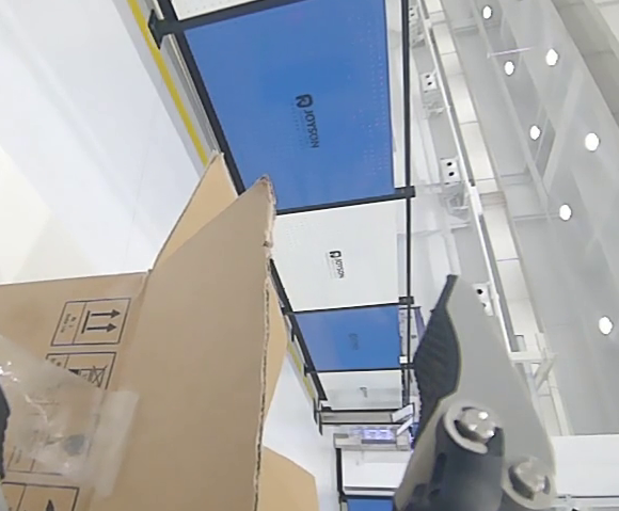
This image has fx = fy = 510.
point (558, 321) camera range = 907.4 centimetres
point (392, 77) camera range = 269.0 centimetres
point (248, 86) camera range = 264.9 centimetres
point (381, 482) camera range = 774.7 centimetres
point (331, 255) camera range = 394.7 centimetres
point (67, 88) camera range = 153.6 centimetres
